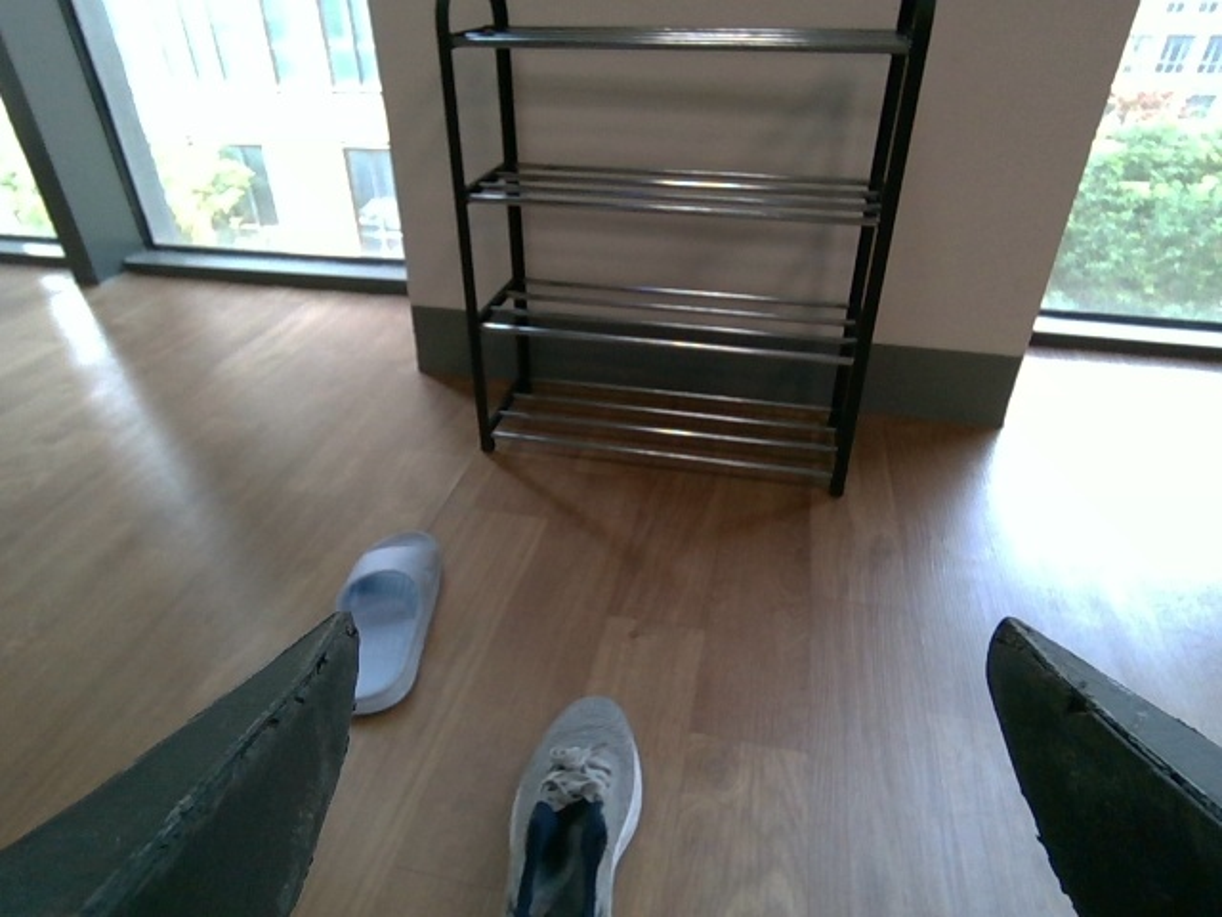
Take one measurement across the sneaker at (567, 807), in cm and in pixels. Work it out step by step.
Real size ≈ 9.8 cm
Edges: (513, 805), (641, 811)
Size in pixels = √((641 - 513)² + (811 - 805)²) = 128 px
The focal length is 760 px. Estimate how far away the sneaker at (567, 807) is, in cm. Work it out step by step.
Distance = focal length × real size / size in pixels = 760 × 9.8 / 128 = 58.2 cm
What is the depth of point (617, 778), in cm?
58.3
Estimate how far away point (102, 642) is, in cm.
78.5
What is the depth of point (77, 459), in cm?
106.4
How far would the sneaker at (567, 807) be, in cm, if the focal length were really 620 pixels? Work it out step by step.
Distance = focal length × real size / size in pixels = 620 × 9.8 / 128 = 47.5 cm
